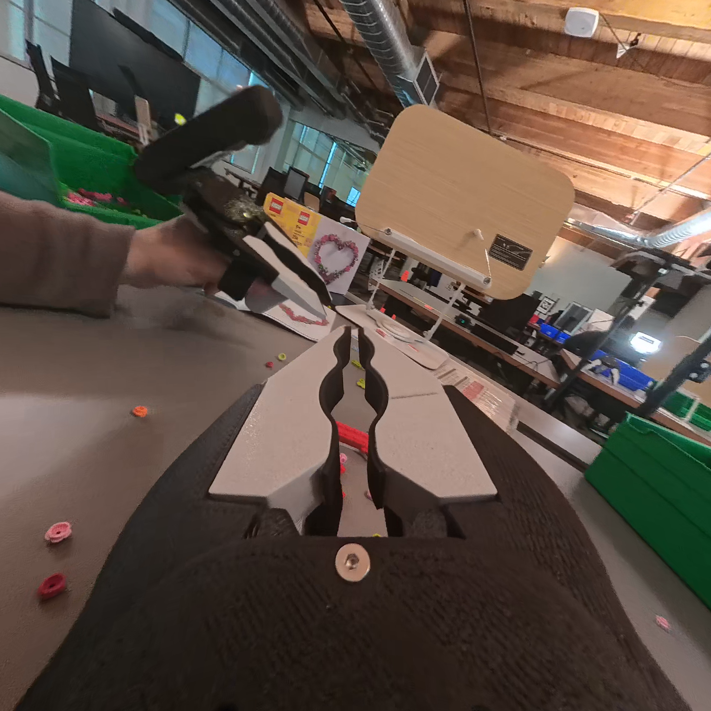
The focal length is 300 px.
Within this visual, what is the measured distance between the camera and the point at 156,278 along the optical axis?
0.885ft

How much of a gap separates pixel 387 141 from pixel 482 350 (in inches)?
55.64

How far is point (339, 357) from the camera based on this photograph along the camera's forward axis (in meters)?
0.112

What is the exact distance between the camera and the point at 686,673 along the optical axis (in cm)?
20.3

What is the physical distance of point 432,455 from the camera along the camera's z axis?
0.240 feet

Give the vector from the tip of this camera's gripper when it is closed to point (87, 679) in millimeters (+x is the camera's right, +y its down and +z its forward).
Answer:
(-35, 56, -114)

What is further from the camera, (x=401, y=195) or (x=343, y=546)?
(x=401, y=195)

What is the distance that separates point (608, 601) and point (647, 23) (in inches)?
159.59

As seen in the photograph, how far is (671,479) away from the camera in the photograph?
1.037 ft

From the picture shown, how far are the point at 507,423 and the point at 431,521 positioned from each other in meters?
0.443

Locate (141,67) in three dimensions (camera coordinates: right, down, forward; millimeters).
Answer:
(-3083, -4149, 4294)

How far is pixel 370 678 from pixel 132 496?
16.4 cm

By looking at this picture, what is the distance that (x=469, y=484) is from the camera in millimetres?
66

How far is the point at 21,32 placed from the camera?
429.6cm

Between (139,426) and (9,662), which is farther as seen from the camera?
(139,426)

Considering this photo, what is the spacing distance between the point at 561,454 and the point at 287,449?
1.658 feet

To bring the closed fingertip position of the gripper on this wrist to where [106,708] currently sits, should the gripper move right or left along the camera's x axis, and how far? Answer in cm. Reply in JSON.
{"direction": "left", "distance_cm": 3.0}

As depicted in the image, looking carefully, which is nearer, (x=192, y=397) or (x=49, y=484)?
(x=49, y=484)

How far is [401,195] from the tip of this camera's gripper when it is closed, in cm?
46.3

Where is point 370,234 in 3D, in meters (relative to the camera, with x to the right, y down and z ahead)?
(0.026, -0.216, 0.532)

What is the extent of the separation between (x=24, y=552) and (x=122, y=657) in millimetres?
132

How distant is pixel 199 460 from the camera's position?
0.237ft

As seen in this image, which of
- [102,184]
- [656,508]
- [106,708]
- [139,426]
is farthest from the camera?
[102,184]

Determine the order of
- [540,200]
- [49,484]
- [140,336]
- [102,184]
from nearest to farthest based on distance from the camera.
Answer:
[49,484] → [140,336] → [540,200] → [102,184]

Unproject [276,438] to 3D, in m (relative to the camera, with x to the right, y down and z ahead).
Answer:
(-0.020, 0.022, 0.078)

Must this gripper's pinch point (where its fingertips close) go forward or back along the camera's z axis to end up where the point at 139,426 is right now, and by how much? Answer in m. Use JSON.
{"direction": "forward", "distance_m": 0.034}

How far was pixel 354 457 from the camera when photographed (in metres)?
0.246
